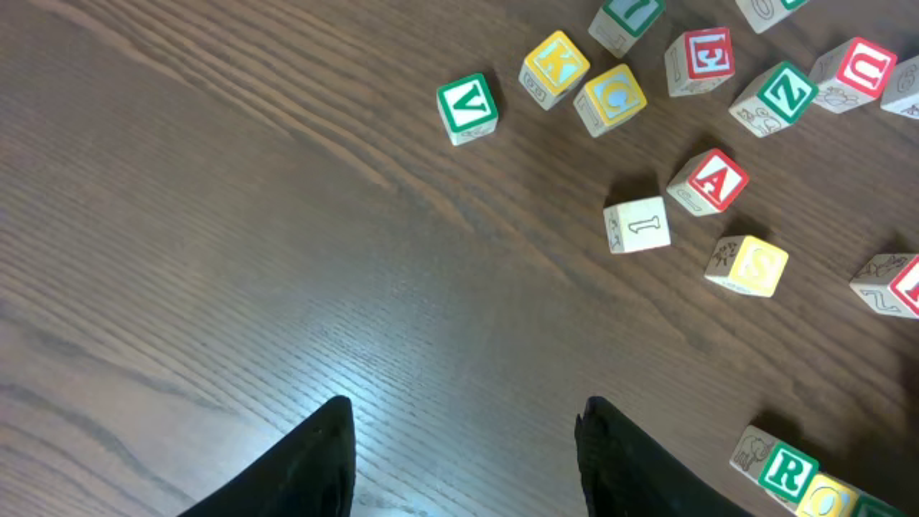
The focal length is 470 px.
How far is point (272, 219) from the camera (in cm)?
31.1
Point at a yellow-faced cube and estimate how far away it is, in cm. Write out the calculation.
Location: (748, 263)
Edges: (736, 290), (757, 240)
Size in pixels = √((757 − 736)² + (290 − 240)²) = 54 px
Actual size ≈ 3.3 cm
Distance = focal length × actual size / size in pixels = 470 × 3.3 / 54 = 28.7 cm
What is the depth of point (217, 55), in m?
0.312
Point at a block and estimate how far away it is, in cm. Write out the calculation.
Location: (556, 65)
Edges: (534, 49), (571, 90)
Size in pixels = √((571 − 534)² + (90 − 49)²) = 55 px
Actual size ≈ 3.3 cm
Distance = focal length × actual size / size in pixels = 470 × 3.3 / 55 = 28.2 cm
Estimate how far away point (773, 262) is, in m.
0.283
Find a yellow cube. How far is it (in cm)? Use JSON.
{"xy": [830, 497], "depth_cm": 28.3}
